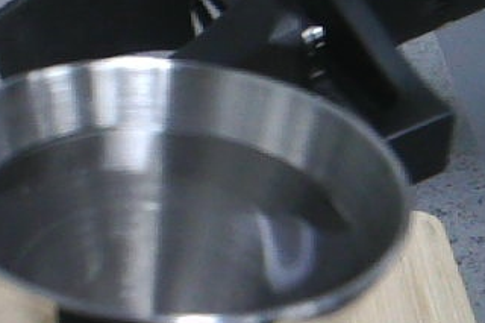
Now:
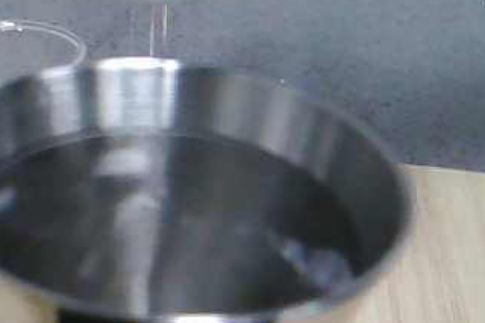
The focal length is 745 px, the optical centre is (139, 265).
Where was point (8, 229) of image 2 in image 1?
moved
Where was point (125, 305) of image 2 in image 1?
moved
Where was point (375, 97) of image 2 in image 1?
hidden
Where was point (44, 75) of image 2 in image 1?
moved
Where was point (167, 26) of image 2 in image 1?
hidden
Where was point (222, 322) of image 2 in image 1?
moved
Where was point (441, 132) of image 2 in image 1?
hidden
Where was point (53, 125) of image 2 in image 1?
moved
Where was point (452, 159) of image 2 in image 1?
hidden
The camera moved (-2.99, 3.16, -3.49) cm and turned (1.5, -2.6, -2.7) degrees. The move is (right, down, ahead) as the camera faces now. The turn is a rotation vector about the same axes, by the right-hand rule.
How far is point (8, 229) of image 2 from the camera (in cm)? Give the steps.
In image 1: it moved, so can't triangulate
Depth ≈ 8.9 cm
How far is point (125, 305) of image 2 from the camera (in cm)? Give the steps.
In image 1: it moved, so can't triangulate
Depth ≈ 9.7 cm
